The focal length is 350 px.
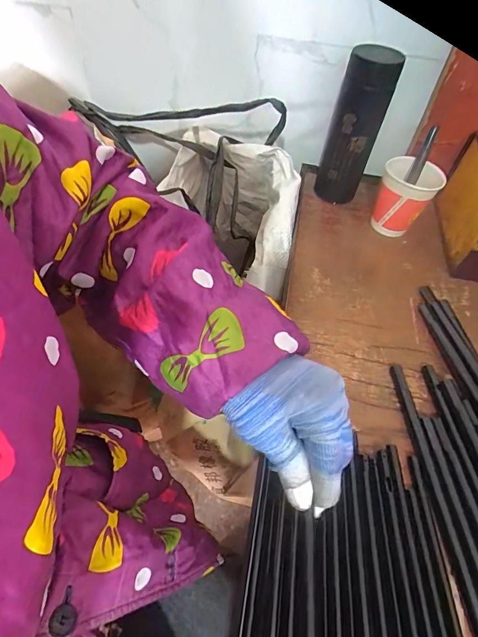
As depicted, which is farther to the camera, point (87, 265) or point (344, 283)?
point (344, 283)

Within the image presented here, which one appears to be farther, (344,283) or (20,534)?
(344,283)

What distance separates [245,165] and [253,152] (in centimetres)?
2.1

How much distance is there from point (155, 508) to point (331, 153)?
533 millimetres

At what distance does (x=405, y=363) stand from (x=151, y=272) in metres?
0.287

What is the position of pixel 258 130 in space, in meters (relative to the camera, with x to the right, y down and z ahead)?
(0.030, -0.293, 0.546)

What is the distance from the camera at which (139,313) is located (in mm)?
239

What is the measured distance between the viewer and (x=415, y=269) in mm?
475

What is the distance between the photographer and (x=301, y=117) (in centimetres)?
53.6

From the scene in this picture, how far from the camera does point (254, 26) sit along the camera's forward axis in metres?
0.437

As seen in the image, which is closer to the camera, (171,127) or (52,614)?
(52,614)

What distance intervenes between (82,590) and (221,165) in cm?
52.2

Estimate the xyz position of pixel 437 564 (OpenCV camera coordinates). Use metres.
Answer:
(0.153, 0.189, 0.270)

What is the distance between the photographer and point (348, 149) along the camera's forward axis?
487 mm

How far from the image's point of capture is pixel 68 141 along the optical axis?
237mm

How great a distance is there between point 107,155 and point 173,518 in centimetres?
35.8

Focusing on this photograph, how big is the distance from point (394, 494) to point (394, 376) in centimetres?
11.9

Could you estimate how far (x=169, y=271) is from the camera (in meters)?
0.239

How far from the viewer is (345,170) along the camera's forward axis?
0.524 m

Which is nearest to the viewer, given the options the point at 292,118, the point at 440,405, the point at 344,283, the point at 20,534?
the point at 20,534

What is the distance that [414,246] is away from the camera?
1.652ft

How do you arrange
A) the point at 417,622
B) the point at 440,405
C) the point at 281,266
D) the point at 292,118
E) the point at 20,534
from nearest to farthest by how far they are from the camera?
1. the point at 20,534
2. the point at 417,622
3. the point at 440,405
4. the point at 281,266
5. the point at 292,118

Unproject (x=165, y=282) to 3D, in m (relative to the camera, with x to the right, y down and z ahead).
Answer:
(-0.049, -0.024, 0.237)
